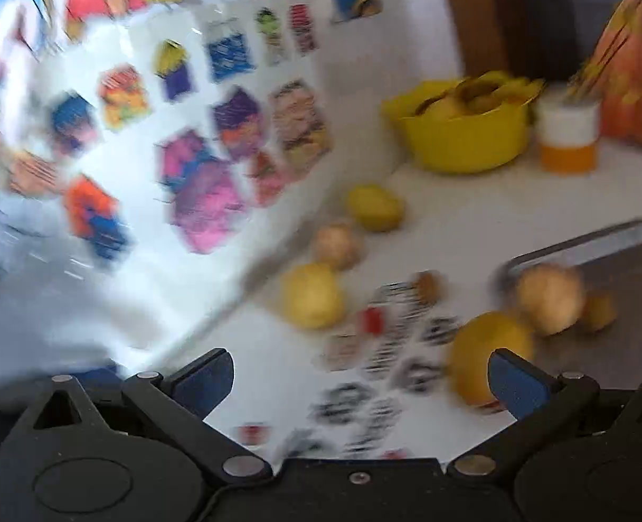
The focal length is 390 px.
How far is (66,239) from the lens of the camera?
27.1 centimetres

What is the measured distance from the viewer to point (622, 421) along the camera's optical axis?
0.181 feet

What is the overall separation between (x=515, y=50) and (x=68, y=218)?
2.269ft

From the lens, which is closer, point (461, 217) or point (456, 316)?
point (456, 316)

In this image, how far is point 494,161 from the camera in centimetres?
46.7

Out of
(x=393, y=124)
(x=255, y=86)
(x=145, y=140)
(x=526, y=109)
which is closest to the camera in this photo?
(x=145, y=140)

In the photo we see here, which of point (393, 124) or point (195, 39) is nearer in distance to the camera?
point (195, 39)

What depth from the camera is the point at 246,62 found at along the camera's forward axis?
0.35 m

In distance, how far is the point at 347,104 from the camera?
19.00 inches

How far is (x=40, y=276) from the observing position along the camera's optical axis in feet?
0.85

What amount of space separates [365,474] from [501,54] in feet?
2.09

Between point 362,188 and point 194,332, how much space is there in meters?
0.24

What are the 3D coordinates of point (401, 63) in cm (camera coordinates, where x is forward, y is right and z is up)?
(55.9, 12.2, 31.3)

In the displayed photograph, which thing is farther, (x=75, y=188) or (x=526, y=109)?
(x=526, y=109)

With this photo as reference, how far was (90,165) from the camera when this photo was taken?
0.891ft

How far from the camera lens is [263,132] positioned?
389mm

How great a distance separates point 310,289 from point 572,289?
0.683 feet

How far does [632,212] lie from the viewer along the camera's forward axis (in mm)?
337

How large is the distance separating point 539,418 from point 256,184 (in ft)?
1.19

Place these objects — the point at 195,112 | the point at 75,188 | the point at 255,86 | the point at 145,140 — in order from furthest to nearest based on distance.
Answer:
the point at 255,86 > the point at 195,112 > the point at 145,140 > the point at 75,188

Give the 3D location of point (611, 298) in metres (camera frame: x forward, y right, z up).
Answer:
(0.263, 0.240, -0.033)

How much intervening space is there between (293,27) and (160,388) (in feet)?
1.38

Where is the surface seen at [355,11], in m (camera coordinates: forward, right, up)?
(0.460, 0.039, 0.341)
